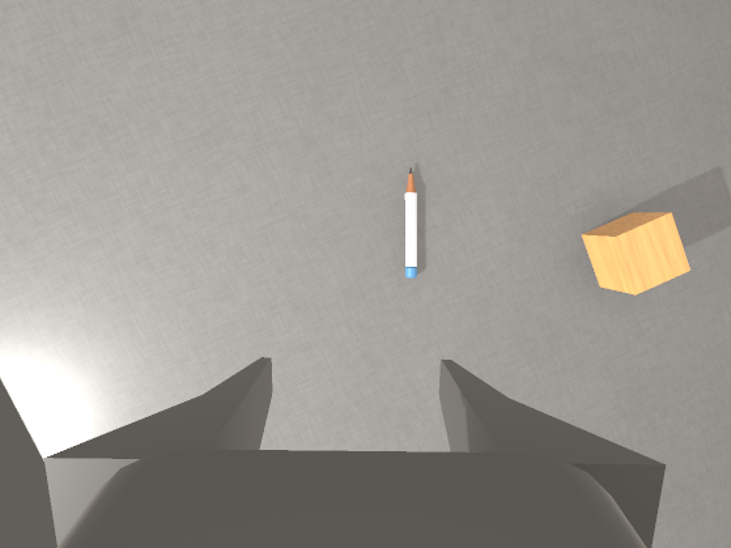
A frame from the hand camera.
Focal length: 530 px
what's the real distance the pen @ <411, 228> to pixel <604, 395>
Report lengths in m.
About 0.222 m
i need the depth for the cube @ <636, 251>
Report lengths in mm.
About 395 mm
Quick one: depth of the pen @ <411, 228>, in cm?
About 40.9 cm
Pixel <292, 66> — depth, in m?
About 0.393 m
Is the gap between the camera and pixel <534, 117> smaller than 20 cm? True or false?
False
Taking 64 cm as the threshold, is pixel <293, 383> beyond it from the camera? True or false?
False
